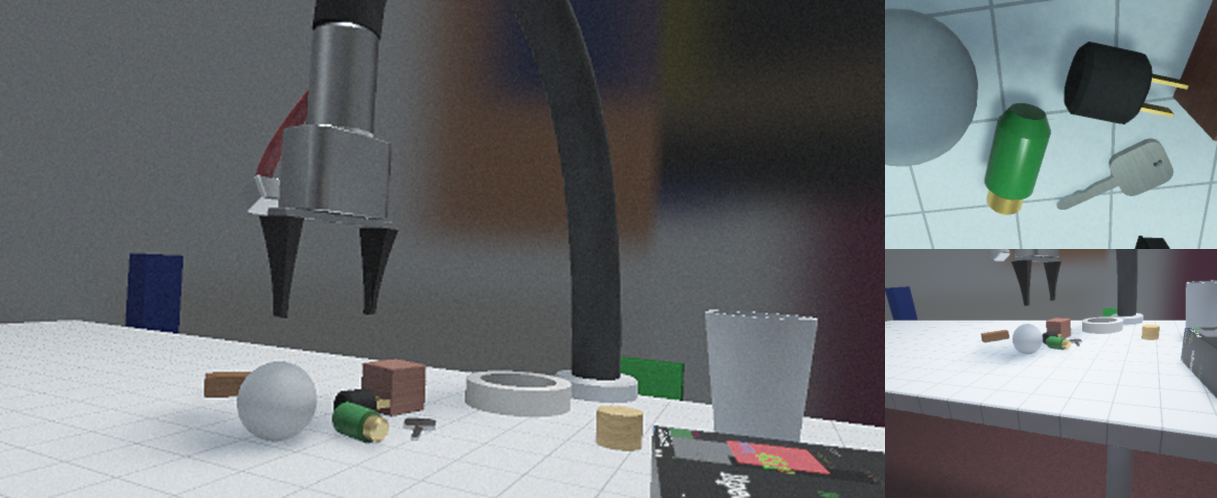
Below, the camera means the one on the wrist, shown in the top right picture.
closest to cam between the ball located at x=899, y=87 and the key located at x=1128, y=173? The ball
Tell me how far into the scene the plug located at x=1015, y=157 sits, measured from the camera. 17.4 cm
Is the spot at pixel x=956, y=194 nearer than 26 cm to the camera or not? Yes
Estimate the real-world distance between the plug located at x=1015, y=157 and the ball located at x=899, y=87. 6.6 cm
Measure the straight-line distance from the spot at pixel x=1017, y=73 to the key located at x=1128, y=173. 7.5 cm
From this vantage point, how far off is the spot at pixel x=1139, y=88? 16.5 cm
